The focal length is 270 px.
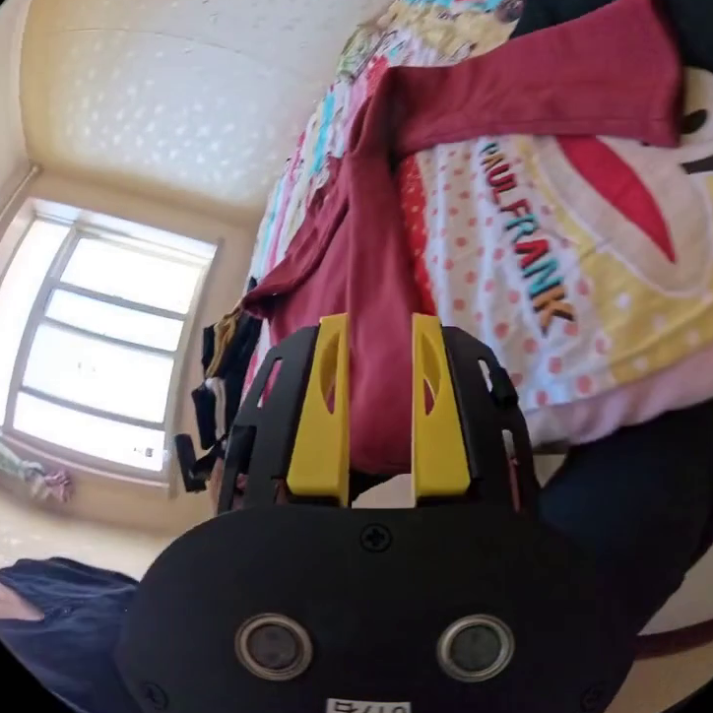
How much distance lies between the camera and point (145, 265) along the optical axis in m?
2.00

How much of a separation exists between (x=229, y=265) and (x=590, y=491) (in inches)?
100.26

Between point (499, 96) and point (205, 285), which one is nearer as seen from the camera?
point (499, 96)

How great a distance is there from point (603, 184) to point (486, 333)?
13.3 centimetres

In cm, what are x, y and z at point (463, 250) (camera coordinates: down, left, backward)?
(-8.5, -8.7, -20.3)

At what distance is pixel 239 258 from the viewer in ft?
7.26

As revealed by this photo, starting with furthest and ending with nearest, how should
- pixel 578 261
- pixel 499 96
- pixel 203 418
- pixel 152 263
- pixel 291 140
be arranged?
pixel 152 263, pixel 291 140, pixel 203 418, pixel 499 96, pixel 578 261

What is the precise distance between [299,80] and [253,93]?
1.027 ft

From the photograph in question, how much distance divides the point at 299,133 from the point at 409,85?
169.0cm

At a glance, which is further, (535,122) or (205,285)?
(205,285)

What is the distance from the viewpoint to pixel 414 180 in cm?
29.1

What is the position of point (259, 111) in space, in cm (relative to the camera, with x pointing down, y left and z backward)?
(-155.1, 67.2, -128.0)

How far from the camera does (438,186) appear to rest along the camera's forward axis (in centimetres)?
24.5

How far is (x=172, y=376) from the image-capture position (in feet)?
6.27

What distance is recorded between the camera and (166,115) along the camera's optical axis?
1.17 meters

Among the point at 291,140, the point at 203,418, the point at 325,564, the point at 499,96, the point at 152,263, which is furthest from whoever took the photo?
the point at 152,263

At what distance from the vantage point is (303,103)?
4.097 feet

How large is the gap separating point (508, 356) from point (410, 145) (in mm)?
313

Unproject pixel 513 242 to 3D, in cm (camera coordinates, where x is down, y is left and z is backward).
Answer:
(-7.8, -11.0, -16.3)

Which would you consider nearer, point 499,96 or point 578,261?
point 578,261

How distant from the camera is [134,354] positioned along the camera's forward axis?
1.84 metres

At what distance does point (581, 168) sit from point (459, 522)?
0.22 meters

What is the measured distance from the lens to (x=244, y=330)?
101.2 cm
